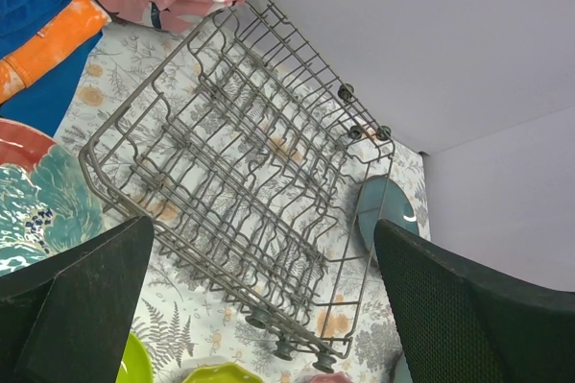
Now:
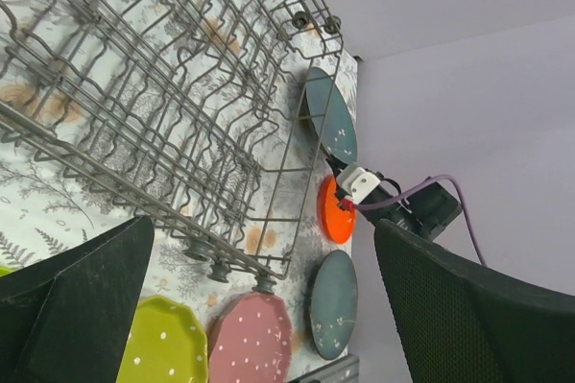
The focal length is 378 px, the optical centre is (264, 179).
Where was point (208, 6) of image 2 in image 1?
[273, 129]
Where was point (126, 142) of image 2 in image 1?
[206, 232]
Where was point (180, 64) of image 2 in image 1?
[250, 173]
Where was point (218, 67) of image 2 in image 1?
[282, 174]
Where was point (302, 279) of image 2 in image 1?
[383, 370]
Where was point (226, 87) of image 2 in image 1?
[290, 188]
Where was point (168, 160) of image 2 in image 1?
[239, 247]
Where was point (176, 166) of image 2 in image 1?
[246, 252]
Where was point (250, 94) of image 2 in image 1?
[312, 194]
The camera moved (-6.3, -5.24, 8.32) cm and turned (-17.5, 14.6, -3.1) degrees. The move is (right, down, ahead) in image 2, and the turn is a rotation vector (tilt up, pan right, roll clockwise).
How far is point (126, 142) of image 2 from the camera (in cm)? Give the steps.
Same point in image 1: (206, 232)
Lens distortion: small
Without the rotation = (206, 232) rotated by (17.5, -14.6, 3.1) degrees = (100, 108)
Parallax in y = 108 - 142 = -34 px
Pixels from centre = 108 - 179 = -71 px
Depth = (focal length × move down - pixels from centre × move ahead) / parallax = (378 × (-5.24) - (-71) × 8.32) / (-34) = (-1980.72 - (-590.72)) / (-34) = -1390 / (-34) = 40.9 cm
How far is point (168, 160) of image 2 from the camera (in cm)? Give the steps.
Same point in image 1: (239, 247)
Lens distortion: small
Without the rotation = (239, 247) rotated by (17.5, -14.6, 3.1) degrees = (138, 126)
Parallax in y = 126 - 160 = -34 px
Pixels from centre = 126 - 179 = -53 px
Depth = (focal length × move down - pixels from centre × move ahead) / parallax = (378 × (-5.24) - (-53) × 8.32) / (-34) = (-1980.72 - (-440.96)) / (-34) = -1539.76 / (-34) = 45.3 cm
